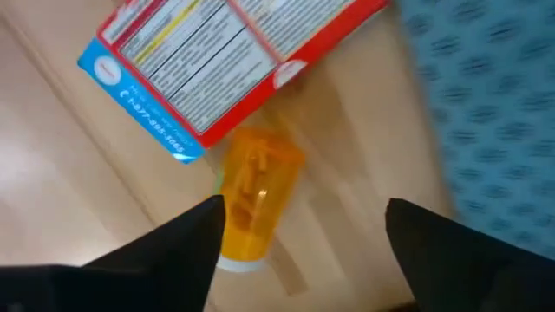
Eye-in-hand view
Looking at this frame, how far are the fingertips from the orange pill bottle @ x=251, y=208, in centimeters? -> About 4.5 centimeters.
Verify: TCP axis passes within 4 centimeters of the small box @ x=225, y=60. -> No.
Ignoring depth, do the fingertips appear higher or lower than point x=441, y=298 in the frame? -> Higher.
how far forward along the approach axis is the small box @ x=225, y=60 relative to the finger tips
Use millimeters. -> About 42 millimeters.
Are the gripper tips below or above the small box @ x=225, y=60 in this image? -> Below.
